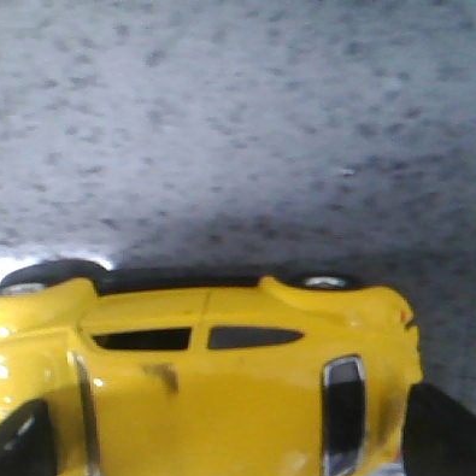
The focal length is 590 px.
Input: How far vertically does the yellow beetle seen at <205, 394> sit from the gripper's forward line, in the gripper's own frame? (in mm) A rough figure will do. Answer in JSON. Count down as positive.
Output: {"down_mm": -13}
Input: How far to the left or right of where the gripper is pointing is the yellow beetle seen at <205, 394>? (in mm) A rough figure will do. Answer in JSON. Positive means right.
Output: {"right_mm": -6}
